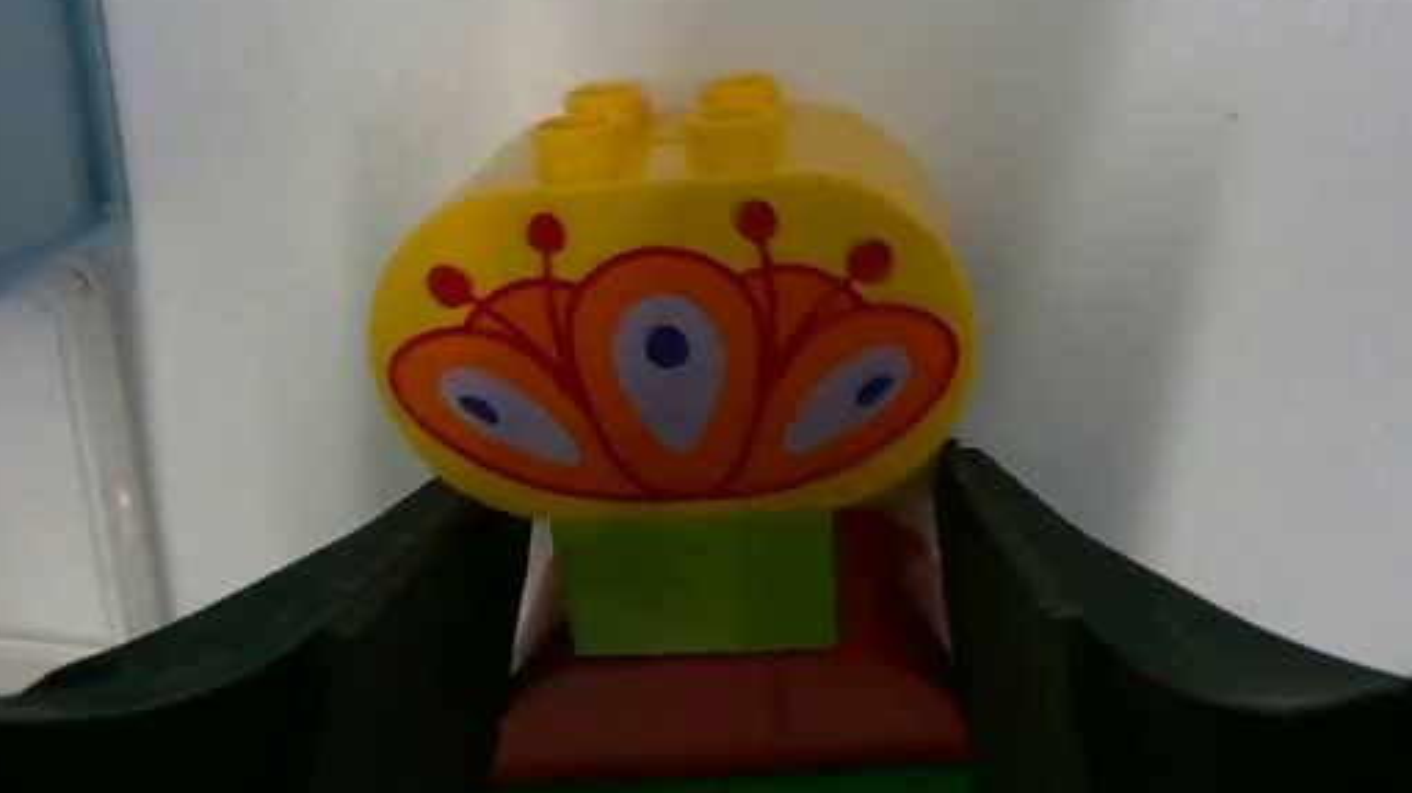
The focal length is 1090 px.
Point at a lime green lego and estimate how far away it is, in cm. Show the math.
Pixel: (739, 581)
Edges: (566, 589), (831, 579)
Apparent size = √((831 - 566)² + (589 - 579)²) = 265 px
Real size ≈ 3.0 cm
Depth = focal length · real size / apparent size = 1090 · 3.0 / 265 = 12.3 cm
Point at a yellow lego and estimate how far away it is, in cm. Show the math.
Pixel: (703, 313)
Edges: (375, 310), (965, 284)
Apparent size = √((965 - 375)² + (310 - 284)²) = 591 px
Real size ≈ 5.5 cm
Depth = focal length · real size / apparent size = 1090 · 5.5 / 591 = 10.1 cm
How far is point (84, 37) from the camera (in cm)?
13.1
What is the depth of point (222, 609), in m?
0.091
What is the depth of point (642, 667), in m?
0.125
